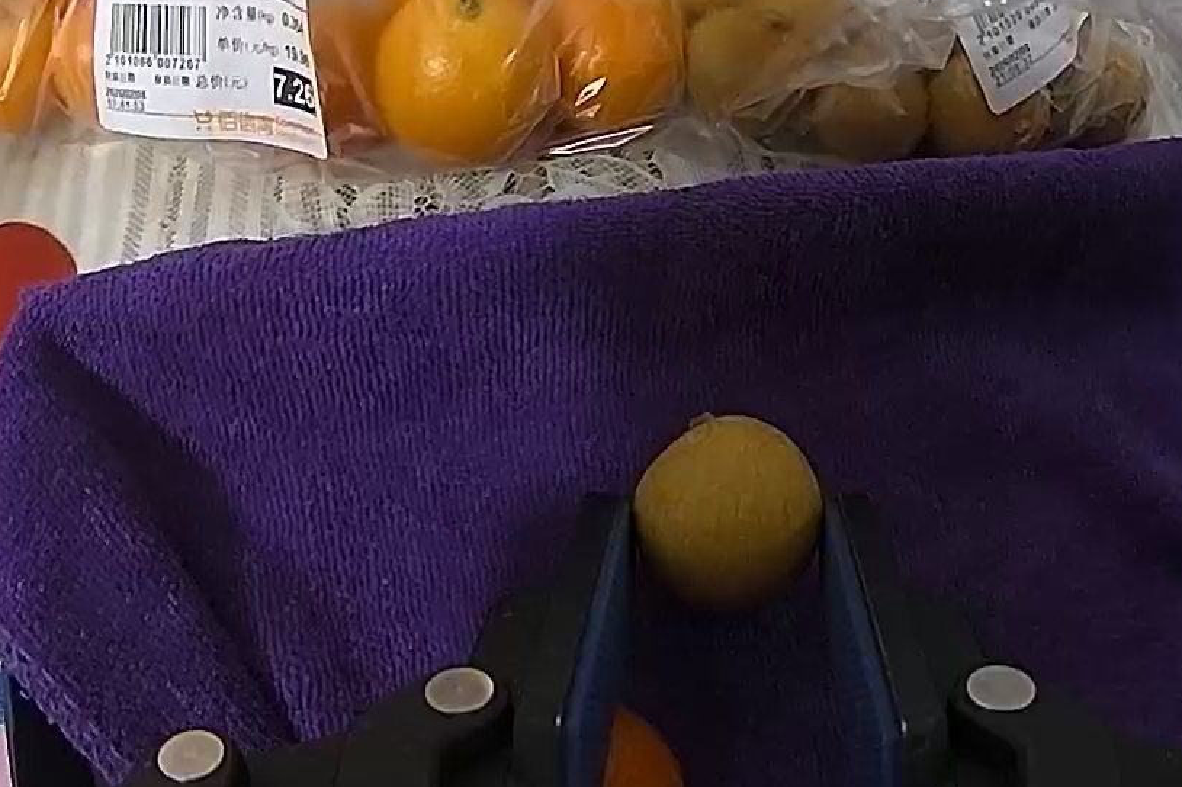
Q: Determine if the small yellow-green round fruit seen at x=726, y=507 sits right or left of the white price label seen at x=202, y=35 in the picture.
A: Right
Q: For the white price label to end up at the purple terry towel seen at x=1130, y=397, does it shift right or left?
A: Right
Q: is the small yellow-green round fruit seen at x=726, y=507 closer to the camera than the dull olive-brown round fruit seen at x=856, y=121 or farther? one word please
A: Closer
